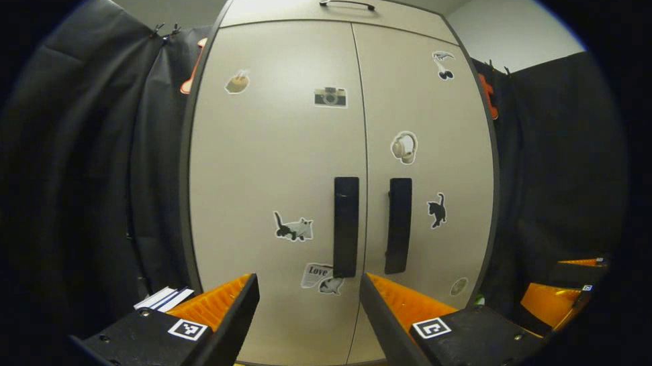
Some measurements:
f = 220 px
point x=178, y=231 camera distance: 59 cm
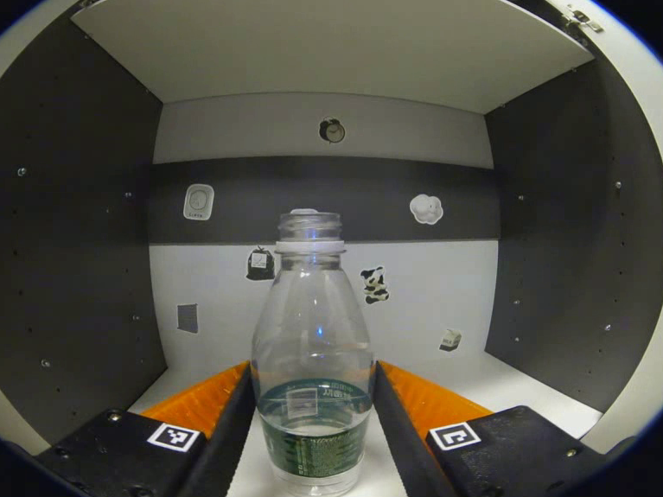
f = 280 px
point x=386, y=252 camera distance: 34 cm
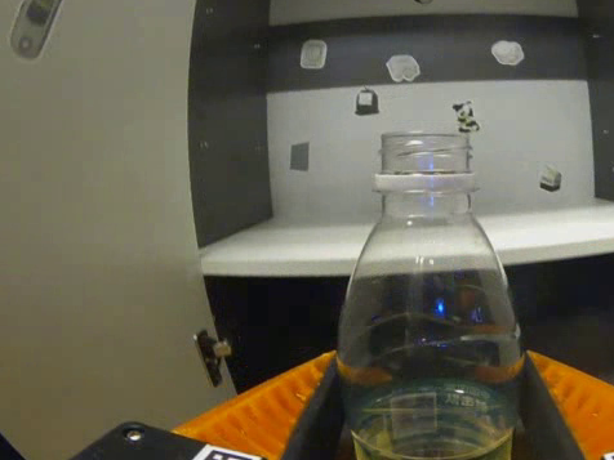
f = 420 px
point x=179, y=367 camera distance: 30 cm
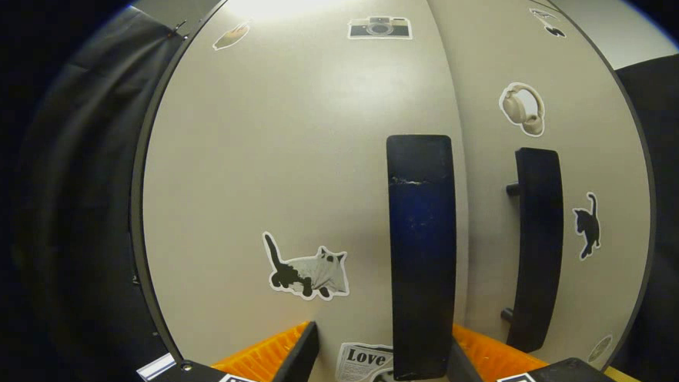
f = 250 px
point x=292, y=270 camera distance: 15 cm
